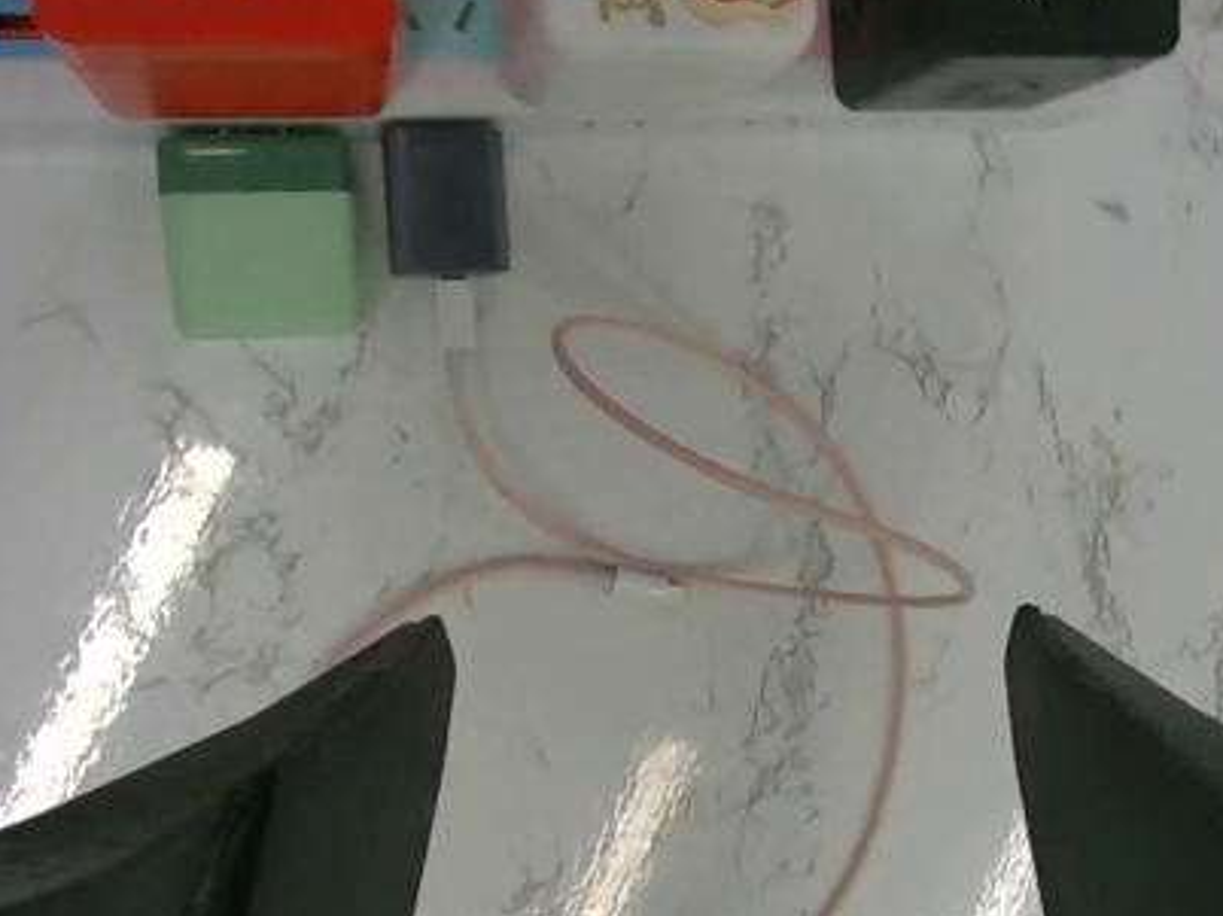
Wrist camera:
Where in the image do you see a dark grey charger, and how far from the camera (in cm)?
442,199, 27.5 cm
